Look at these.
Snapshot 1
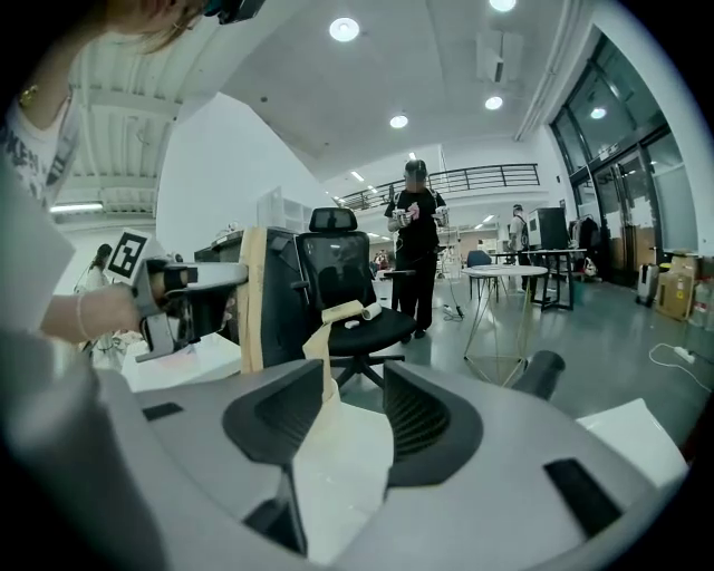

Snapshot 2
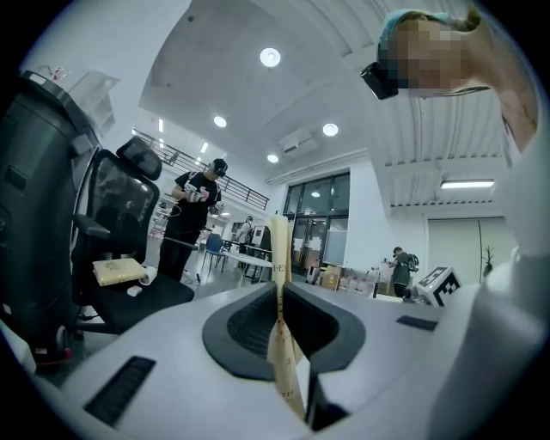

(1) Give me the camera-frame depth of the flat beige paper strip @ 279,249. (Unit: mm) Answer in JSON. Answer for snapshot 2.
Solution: {"estimate_mm": 110}
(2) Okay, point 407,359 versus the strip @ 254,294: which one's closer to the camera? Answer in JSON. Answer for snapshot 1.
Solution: {"estimate": "strip @ 254,294"}
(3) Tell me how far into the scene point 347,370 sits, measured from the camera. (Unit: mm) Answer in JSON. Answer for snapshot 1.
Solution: {"estimate_mm": 920}
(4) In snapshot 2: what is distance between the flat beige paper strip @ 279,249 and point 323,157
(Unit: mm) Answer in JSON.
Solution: {"estimate_mm": 5972}
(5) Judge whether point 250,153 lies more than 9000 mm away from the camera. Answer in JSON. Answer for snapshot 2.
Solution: {"estimate": false}
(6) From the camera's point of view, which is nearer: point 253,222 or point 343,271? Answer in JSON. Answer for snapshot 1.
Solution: {"estimate": "point 343,271"}
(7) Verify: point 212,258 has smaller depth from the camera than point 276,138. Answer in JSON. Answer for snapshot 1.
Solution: {"estimate": true}
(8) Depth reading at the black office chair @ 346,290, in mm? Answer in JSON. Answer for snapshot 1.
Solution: {"estimate_mm": 1135}
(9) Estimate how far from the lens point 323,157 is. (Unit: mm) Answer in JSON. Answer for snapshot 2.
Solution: {"estimate_mm": 5049}
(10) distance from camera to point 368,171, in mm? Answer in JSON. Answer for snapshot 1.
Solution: {"estimate_mm": 6011}
